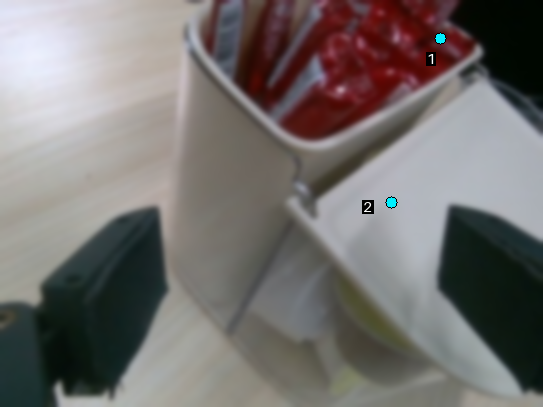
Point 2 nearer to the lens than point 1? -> yes
